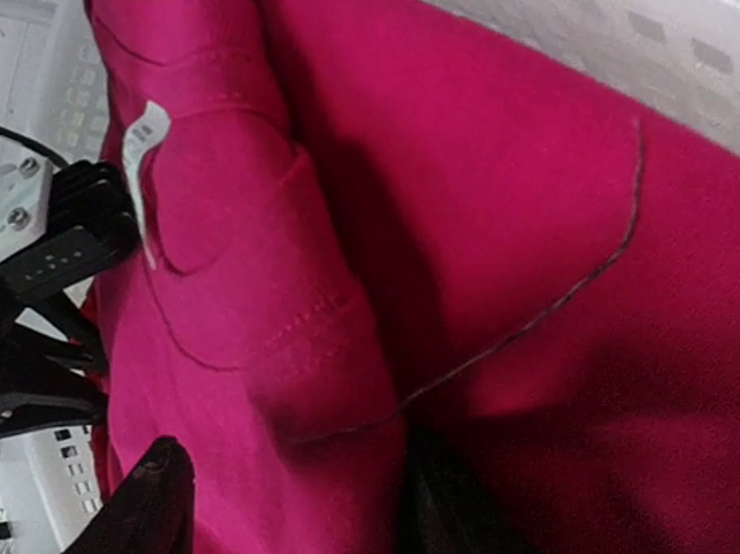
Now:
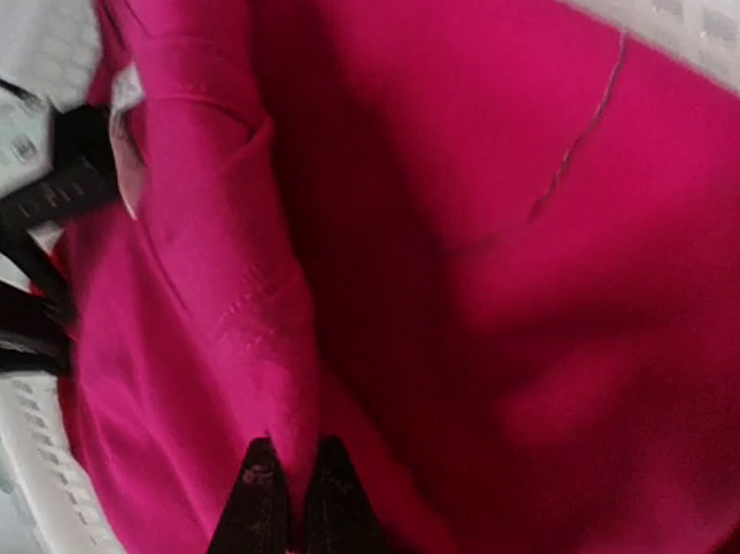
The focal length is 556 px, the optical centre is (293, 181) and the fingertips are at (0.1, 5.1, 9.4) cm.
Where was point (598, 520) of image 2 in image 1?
out of view
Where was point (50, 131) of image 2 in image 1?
[45, 193]
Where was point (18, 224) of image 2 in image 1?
[24, 286]
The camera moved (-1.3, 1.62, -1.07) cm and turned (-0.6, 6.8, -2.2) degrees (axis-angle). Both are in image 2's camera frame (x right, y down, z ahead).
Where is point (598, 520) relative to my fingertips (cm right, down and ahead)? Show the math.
Match in image 1: out of view, so can't triangulate
Depth: about 7.4 cm
Right of the camera: about 5.3 cm
Down from the camera: about 5.9 cm
From the fingertips = (right, down, depth) - fingertips = (5.3, 5.9, 7.4) - (0.1, 5.1, 9.4) = (5.2, 0.8, -2.0) cm
Between the fingers? no
